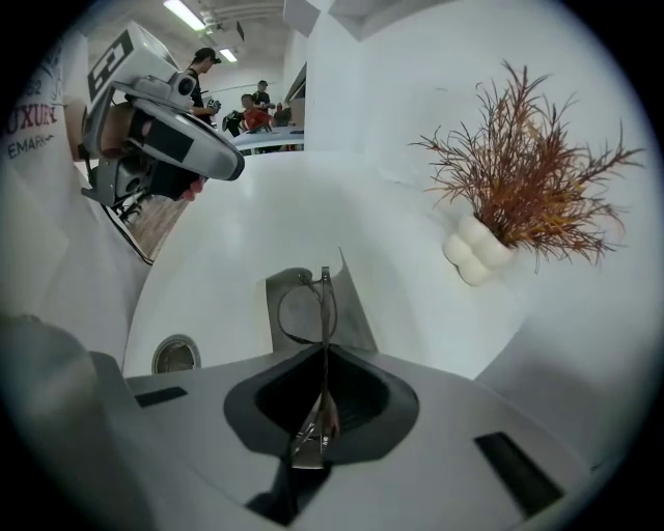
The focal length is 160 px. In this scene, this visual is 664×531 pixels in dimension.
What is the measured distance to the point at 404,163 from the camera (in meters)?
0.410

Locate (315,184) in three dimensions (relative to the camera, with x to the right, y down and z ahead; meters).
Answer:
(-0.037, -0.196, 0.347)

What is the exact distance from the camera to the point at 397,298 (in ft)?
0.572

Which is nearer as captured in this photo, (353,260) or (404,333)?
(404,333)

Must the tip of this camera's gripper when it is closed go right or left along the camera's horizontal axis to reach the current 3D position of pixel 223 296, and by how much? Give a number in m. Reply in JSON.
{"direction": "left", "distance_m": 0.117}

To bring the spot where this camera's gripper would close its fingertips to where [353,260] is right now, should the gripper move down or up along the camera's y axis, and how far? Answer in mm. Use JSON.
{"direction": "up", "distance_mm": 60}

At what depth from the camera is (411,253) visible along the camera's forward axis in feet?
0.734

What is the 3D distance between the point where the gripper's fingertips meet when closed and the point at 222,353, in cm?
10.3

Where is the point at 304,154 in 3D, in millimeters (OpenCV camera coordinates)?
(-103, -432, 523)

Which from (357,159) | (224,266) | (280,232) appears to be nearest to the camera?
(224,266)

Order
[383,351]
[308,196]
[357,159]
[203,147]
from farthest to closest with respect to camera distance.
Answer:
1. [357,159]
2. [308,196]
3. [383,351]
4. [203,147]

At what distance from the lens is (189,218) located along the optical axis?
0.249 meters

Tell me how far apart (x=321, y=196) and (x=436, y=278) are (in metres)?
0.260

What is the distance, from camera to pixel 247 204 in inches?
10.91

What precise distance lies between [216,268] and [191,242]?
95 millimetres

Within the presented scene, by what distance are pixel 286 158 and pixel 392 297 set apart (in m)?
0.569

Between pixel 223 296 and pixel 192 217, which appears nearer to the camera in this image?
pixel 223 296

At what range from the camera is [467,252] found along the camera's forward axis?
184 mm

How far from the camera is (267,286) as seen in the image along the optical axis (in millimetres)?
166

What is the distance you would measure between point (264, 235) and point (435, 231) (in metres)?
0.307

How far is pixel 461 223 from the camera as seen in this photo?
191 mm

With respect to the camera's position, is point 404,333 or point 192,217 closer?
point 404,333

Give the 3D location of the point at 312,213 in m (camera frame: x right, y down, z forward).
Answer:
(-0.033, -0.094, 0.268)

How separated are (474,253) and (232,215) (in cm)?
39.7

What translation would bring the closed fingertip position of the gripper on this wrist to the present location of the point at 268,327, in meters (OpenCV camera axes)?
(-0.056, 0.008, 0.037)

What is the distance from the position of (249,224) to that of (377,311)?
23.4cm

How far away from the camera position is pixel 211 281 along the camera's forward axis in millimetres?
169
